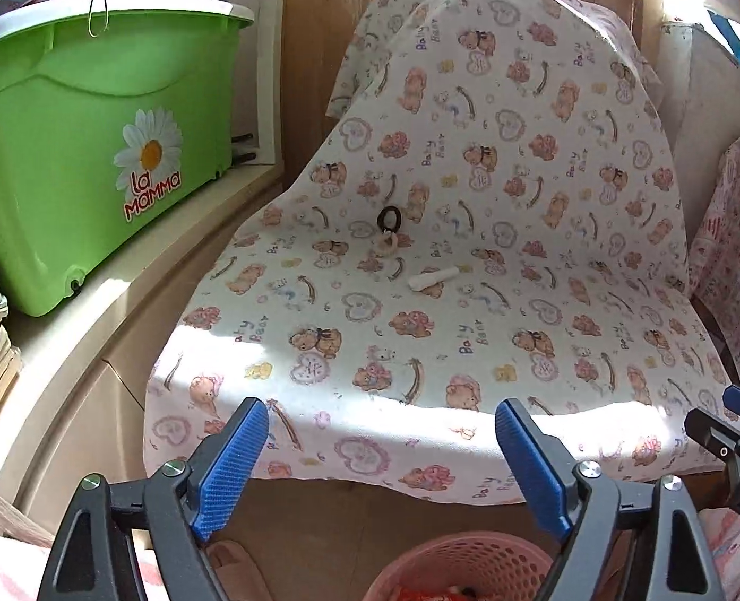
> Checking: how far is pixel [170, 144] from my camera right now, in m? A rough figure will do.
0.30 m
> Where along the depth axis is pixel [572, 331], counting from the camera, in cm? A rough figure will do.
25 cm
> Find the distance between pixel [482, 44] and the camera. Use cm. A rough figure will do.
24 cm
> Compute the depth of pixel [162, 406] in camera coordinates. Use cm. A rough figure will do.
20 cm
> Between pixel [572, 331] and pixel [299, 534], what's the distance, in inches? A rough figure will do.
20 in
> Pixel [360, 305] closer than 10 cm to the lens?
no
